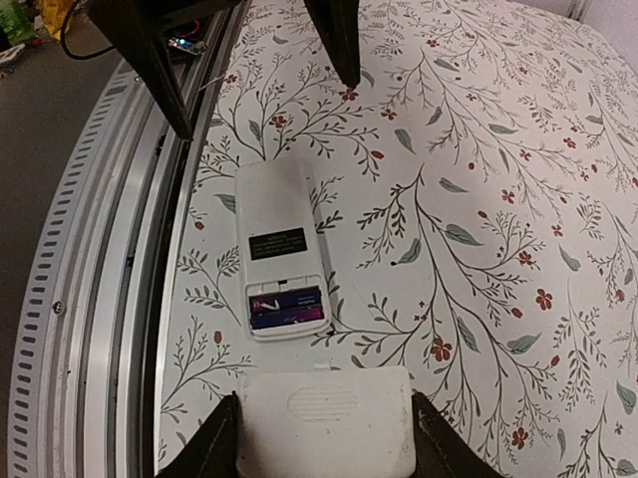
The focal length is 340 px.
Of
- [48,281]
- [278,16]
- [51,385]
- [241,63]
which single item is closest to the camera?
[51,385]

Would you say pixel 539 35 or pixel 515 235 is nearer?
pixel 515 235

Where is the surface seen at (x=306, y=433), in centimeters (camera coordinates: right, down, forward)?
(-0.4, 5.2, 8.0)

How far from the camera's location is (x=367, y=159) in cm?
27.7

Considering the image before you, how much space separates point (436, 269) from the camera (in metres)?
0.23

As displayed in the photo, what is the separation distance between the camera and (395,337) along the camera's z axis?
8.29 inches

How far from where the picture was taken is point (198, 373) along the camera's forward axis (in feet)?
0.66

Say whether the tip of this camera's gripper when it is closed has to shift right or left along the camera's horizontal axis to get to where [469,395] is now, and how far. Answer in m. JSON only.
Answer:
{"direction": "right", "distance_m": 0.095}

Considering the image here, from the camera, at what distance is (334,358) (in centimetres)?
20.5

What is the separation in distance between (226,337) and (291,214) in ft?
0.31

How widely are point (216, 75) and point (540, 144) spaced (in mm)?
356

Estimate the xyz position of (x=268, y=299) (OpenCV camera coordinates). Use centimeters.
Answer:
(-3.2, 3.9, 20.8)

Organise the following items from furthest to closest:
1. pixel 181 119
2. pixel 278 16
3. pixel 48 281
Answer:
pixel 278 16
pixel 48 281
pixel 181 119

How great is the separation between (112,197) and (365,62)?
0.30 metres

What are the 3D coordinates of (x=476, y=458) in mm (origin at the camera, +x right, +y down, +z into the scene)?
(33, 48, 57)

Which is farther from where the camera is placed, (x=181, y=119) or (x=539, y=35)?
(x=539, y=35)

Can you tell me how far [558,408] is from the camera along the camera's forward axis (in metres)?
0.18

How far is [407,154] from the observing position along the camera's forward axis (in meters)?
0.28

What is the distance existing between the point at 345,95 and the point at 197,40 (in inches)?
8.37

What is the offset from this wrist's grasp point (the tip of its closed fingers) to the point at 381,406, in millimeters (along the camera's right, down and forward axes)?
(15, -7, -11)

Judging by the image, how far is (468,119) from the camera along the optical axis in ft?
0.99

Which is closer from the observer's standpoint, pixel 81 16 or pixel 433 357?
pixel 433 357

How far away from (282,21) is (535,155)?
354 millimetres

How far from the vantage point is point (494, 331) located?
21.0 cm

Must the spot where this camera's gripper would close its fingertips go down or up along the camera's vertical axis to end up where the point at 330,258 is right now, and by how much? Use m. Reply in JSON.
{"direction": "up", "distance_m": 0.037}

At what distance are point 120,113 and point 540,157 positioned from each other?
0.44m

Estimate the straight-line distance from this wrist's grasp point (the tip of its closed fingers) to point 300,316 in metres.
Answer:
0.11
